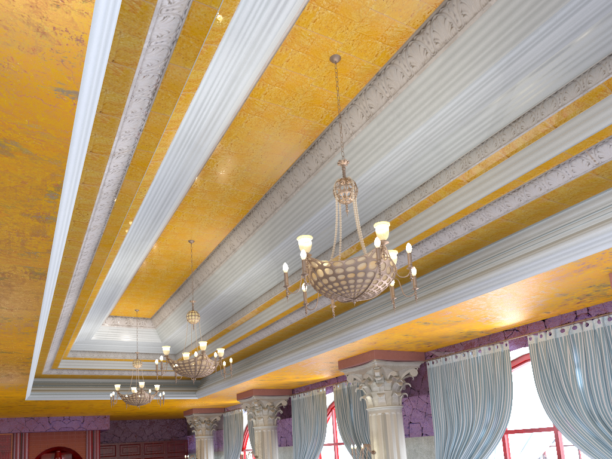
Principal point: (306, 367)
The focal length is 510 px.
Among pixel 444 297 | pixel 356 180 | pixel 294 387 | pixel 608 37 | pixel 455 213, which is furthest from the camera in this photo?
pixel 294 387

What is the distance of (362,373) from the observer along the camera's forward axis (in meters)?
8.56

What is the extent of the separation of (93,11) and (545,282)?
4572 mm

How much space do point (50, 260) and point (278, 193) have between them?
3.19 m

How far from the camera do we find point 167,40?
2.60 meters

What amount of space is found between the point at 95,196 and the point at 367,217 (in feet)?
9.73

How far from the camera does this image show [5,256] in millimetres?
3596

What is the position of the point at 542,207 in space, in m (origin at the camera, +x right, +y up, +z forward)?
(2.14, 1.45, 4.63)

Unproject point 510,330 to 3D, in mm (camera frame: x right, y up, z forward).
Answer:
(2850, 514, 7125)

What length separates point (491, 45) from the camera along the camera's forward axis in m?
3.67

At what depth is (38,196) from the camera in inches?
111

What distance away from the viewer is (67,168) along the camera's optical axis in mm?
2587

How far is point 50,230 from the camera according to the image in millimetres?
3246

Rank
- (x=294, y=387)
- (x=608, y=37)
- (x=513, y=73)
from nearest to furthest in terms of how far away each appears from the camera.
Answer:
1. (x=608, y=37)
2. (x=513, y=73)
3. (x=294, y=387)

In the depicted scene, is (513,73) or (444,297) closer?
(513,73)

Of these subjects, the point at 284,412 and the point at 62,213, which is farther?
the point at 284,412

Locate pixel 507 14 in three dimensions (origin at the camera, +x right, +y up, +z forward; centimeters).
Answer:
(138, 241, 350)

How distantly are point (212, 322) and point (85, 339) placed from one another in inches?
130

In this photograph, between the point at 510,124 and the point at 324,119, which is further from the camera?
the point at 324,119

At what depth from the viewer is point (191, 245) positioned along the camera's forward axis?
7.63 m

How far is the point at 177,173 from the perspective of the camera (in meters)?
4.90

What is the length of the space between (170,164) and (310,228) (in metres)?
2.06

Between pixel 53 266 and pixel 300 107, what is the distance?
8.75 feet
